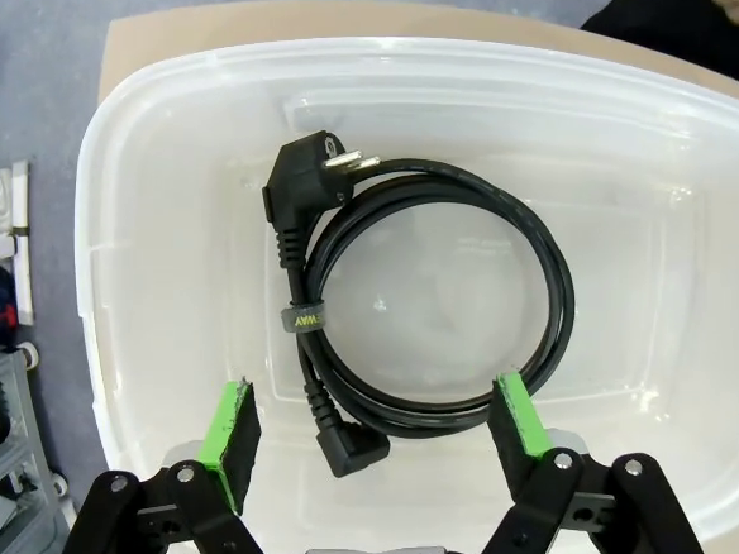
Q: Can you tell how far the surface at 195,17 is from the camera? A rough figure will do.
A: Approximately 9 inches
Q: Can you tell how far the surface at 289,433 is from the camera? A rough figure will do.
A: Approximately 10 inches
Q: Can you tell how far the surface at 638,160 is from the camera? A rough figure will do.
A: Approximately 9 inches
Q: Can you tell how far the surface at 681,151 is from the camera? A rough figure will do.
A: Approximately 8 inches
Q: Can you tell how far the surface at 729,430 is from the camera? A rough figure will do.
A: Approximately 8 inches
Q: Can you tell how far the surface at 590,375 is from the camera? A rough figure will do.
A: Approximately 10 inches
